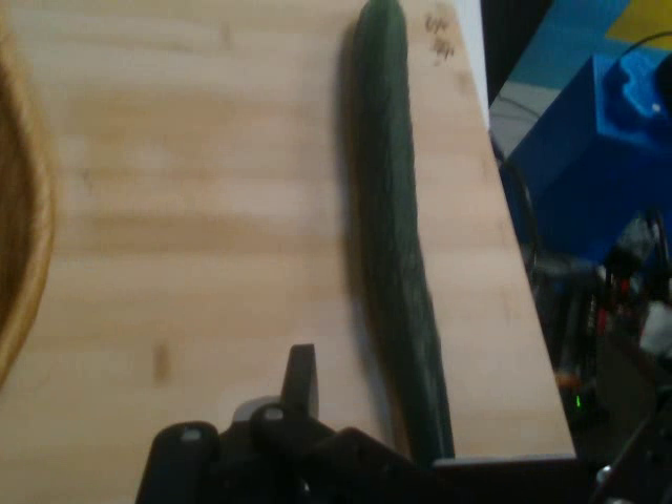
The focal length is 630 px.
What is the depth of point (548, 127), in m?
1.010
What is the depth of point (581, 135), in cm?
91.0
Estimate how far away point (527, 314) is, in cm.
39.1
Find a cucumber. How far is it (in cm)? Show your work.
Location: (395, 282)
Opposite edges: (360, 237), (417, 231)
Span in pixels = sqrt((417 - 360)**2 + (237 - 231)**2) = 57 px
True span ~ 3.4 cm
Depth = focal length * true span / span in pixels = 630 * 3.4 / 57 = 37.6 cm
